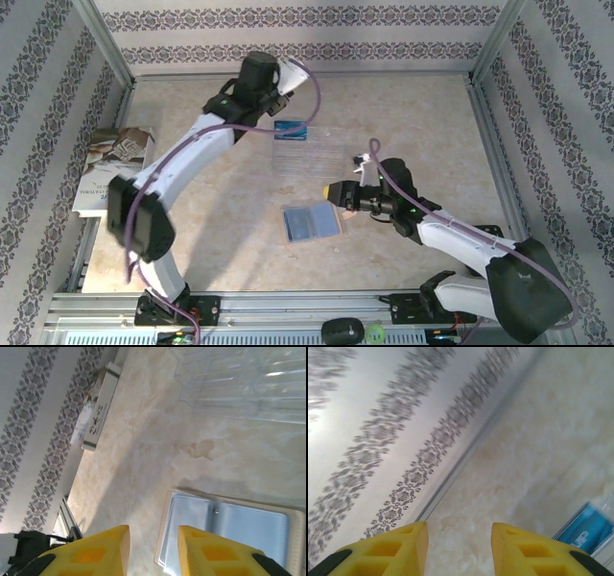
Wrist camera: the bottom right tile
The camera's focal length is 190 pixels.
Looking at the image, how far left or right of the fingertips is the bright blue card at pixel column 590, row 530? right 5.5 inches
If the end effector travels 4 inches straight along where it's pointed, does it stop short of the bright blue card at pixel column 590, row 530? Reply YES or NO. NO
